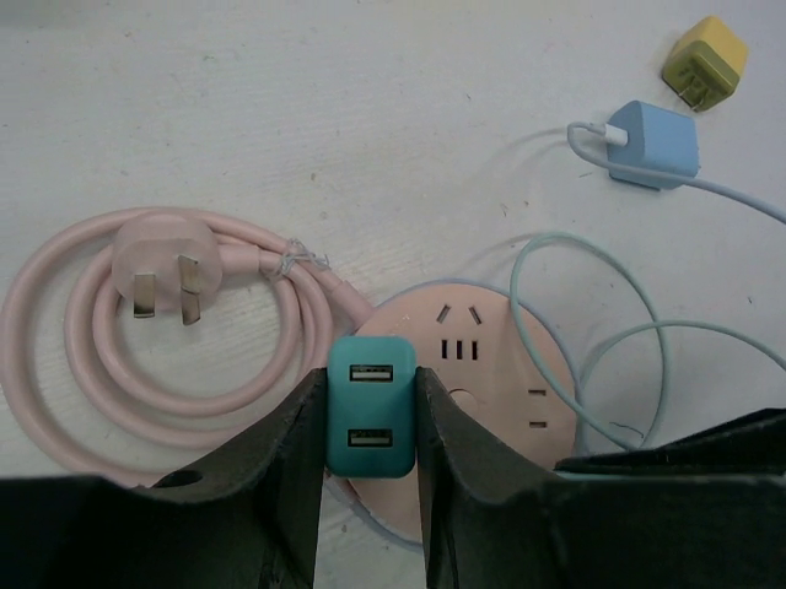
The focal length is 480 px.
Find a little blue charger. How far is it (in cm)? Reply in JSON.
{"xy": [657, 141], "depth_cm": 26.8}
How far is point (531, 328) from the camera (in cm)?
20.4
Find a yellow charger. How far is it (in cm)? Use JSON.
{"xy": [706, 61], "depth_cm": 29.7}
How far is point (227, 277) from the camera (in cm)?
19.6
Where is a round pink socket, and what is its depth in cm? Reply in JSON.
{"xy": [491, 368], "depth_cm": 19.3}
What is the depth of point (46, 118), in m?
0.187
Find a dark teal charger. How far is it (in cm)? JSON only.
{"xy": [371, 423], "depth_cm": 13.1}
